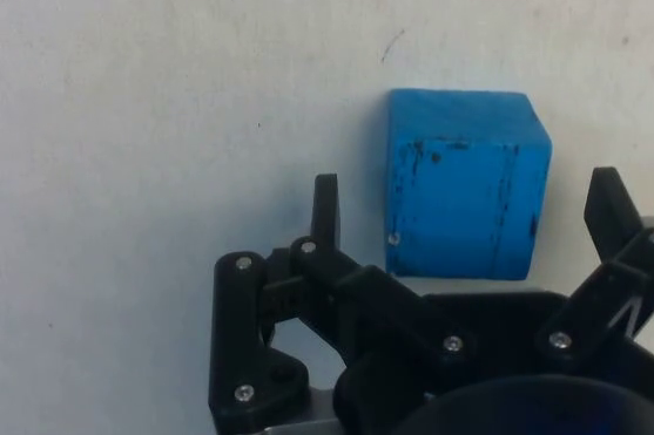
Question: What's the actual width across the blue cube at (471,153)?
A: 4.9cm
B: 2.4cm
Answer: A: 4.9cm

